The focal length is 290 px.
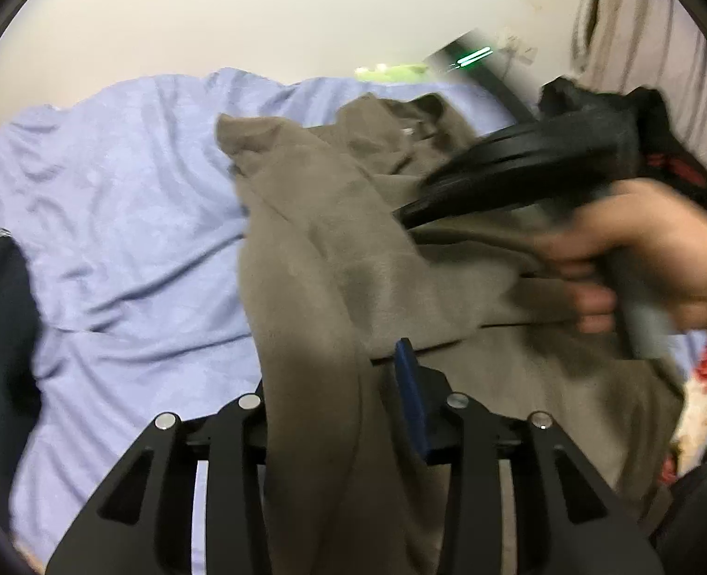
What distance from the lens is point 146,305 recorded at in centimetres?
19.1

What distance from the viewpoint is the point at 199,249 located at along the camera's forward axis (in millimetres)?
228

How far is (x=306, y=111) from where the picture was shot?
0.40m

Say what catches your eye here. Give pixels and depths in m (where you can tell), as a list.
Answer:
- blue bed sheet [123, 190]: 0.245 m
- olive-grey zip jacket [355, 260]
- striped curtain [635, 36]
- floral cloth [700, 400]

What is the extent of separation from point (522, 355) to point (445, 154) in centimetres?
27.6

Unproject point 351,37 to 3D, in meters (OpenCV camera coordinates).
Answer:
(-0.008, -0.740, 0.614)

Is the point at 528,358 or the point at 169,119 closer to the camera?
the point at 528,358

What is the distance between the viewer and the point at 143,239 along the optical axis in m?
0.23

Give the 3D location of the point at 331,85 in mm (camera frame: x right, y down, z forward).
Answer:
(-43, -392, 456)

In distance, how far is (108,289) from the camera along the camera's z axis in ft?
0.61

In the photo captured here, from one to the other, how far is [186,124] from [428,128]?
354 mm

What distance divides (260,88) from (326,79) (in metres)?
0.14

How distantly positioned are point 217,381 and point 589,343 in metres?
0.30

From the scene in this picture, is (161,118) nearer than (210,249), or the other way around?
(210,249)

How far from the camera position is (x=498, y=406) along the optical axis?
15.9 cm

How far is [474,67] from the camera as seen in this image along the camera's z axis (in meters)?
0.12

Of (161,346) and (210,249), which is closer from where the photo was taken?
(161,346)

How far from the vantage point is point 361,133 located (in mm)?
332
